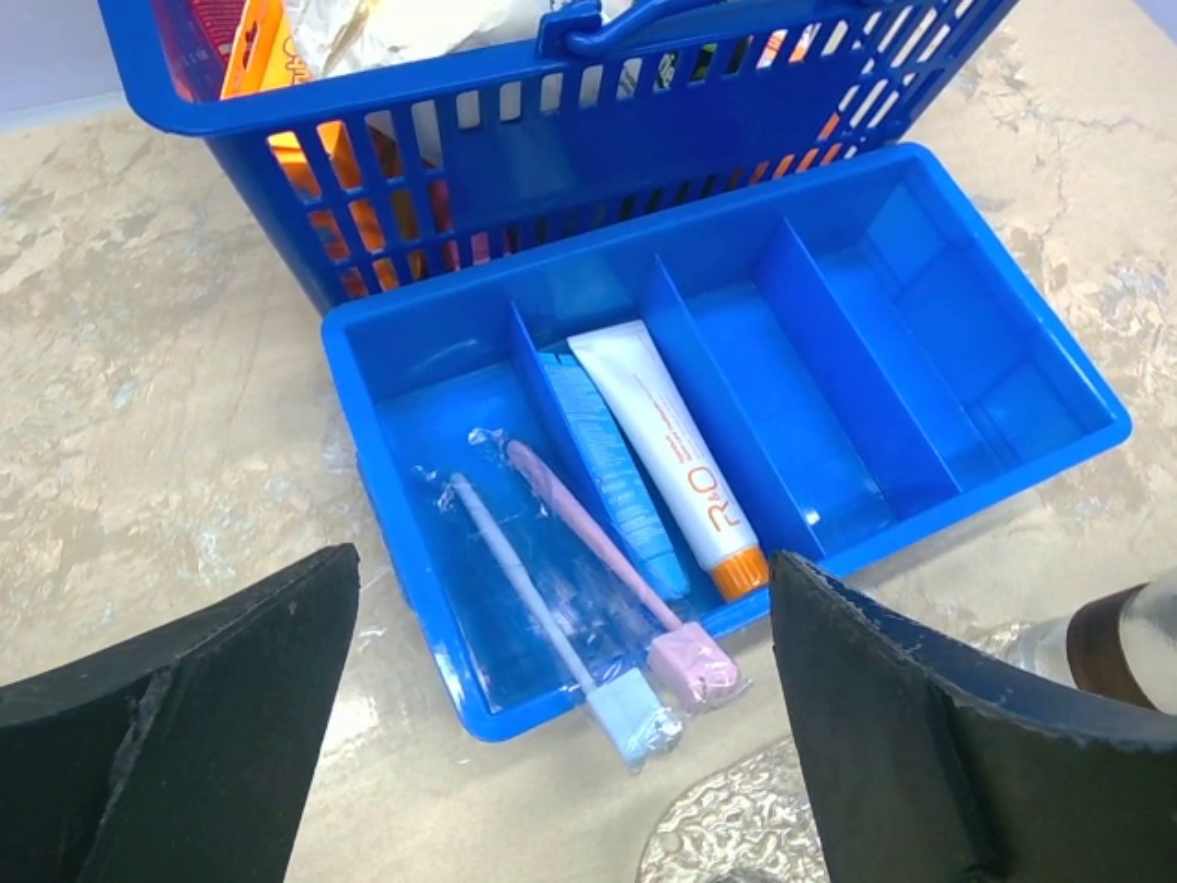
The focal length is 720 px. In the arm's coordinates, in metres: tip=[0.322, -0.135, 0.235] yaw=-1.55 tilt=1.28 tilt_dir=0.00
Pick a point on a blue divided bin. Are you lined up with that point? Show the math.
Blue divided bin: pixel (879, 381)
Spot straight below the gripper: (537, 689)
Error right in the picture ≈ 0.172 m
Error up in the picture ≈ 0.148 m
Picture right, in the arm's axes = (cos(yaw), sin(yaw)) = (cos(-1.55), sin(-1.55)) = (0.021, -1.000)
Picture up, in the arm's axes = (-sin(yaw), cos(yaw)) = (1.000, 0.021)
Move = error right × picture right + error up × picture up = 0.172 × (0.021, -1.000) + 0.148 × (1.000, 0.021) = (0.152, -0.169) m
Goal = tip + move = (0.322, -0.135) + (0.152, -0.169) = (0.474, -0.304) m
Distance to move = √(0.152² + (-0.169)²) = 0.227 m
Lined up (within 0.02 m)? 0.227 ≥ 0.02, so no
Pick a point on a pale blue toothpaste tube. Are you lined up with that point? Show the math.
Pale blue toothpaste tube: pixel (631, 510)
Spot straight below the gripper: (537, 689)
Error right in the picture ≈ 0.044 m
Error up in the picture ≈ 0.082 m
Picture right, in the arm's axes = (cos(yaw), sin(yaw)) = (cos(-1.55), sin(-1.55)) = (0.021, -1.000)
Picture up, in the arm's axes = (-sin(yaw), cos(yaw)) = (1.000, 0.021)
Move = error right × picture right + error up × picture up = 0.044 × (0.021, -1.000) + 0.082 × (1.000, 0.021) = (0.083, -0.042) m
Goal = tip + move = (0.322, -0.135) + (0.083, -0.042) = (0.405, -0.177) m
Distance to move = √(0.083² + (-0.042)²) = 0.093 m
Lined up (within 0.02 m)? 0.093 ≥ 0.02, so no
